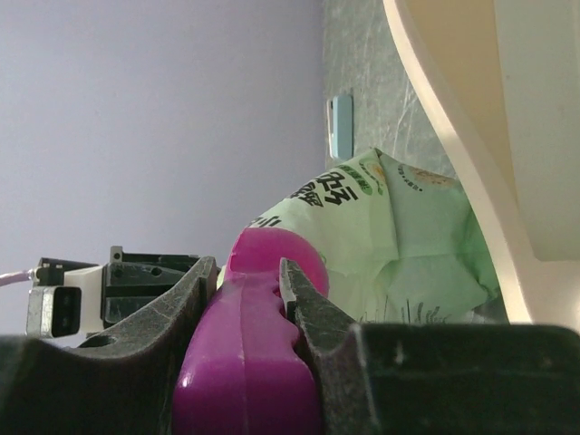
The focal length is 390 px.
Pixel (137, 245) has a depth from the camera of 82 cm.
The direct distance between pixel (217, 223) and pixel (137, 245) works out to 18 cm.
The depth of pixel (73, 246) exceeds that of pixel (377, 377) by 76 cm.
